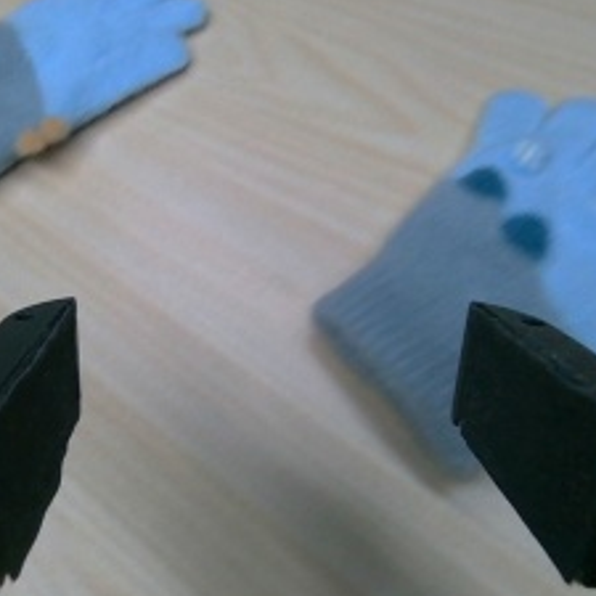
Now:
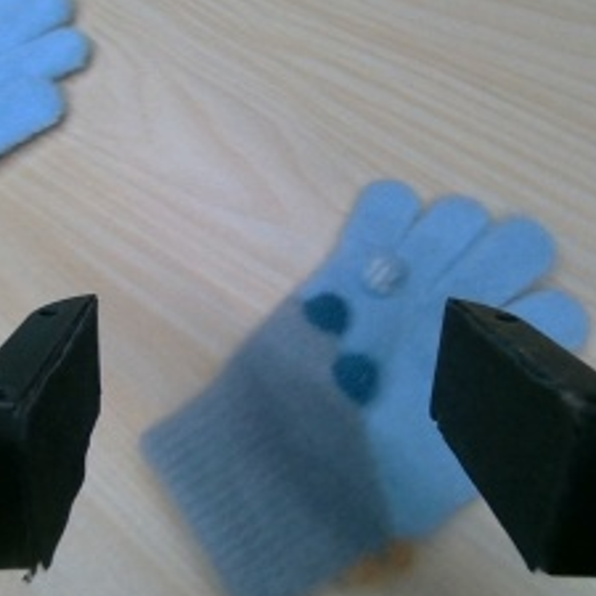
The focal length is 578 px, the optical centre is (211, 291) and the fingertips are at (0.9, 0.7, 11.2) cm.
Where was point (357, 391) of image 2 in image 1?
[535, 242]
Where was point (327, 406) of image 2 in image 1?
[497, 267]
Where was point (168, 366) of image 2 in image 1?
[321, 257]
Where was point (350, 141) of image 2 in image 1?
[465, 67]
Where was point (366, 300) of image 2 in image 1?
[519, 176]
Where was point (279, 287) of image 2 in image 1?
[420, 185]
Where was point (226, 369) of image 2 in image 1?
[385, 246]
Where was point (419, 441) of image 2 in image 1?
out of view
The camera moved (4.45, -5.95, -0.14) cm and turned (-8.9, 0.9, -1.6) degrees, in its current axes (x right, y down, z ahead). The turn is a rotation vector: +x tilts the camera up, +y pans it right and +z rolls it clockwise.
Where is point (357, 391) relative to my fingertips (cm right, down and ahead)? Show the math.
In image 1: (535, 242)
Lens distortion: small
With the camera's turn undone = (535, 242) rotated by (8.9, -0.9, 1.6) degrees = (533, 160)
Shift in y = 160 - 391 = -231 px
Pixels from centre = 160 - 291 = -131 px
Depth = (focal length · move down - pixels from centre · move ahead) / shift = (578 · (-5.95) - (-131) · (-0.14)) / (-231) = (-3439.1 - 18.34) / (-231) = -3457.44 / (-231) = 15.0 cm
Right of the camera = (x - centre x) · depth / focal length = (357 - 211) · 15.0 / 578 = 3.8 cm
Down from the camera = (y - centre y) · depth / focal length = (391 - 291) · 15.0 / 578 = 2.6 cm
From the fingertips = (right, down, depth) - fingertips = (3.8, 2.6, 15.0) - (0.9, 0.7, 11.2) = (2.9, 1.9, 3.8) cm
Is that point where the fingertips would close? no
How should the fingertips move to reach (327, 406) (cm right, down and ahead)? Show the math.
In image 1: (497, 267)
Lens distortion: small
With the camera's turn undone = (497, 267) rotated by (8.9, -0.9, 1.6) degrees = (493, 184)
Shift in y = 184 - 406 = -222 px
Pixels from centre = 184 - 291 = -107 px
Depth = (focal length · move down - pixels from centre · move ahead) / shift = (578 · (-5.95) - (-107) · (-0.14)) / (-222) = (-3439.1 - 14.98) / (-222) = -3454.08 / (-222) = 15.6 cm
Right of the camera = (x - centre x) · depth / focal length = (327 - 211) · 15.6 / 578 = 3.1 cm
Down from the camera = (y - centre y) · depth / focal length = (406 - 291) · 15.6 / 578 = 3.1 cm
From the fingertips = (right, down, depth) - fingertips = (3.1, 3.1, 15.6) - (0.9, 0.7, 11.2) = (2.2, 2.4, 4.4) cm
Is that point where the fingertips would close? no
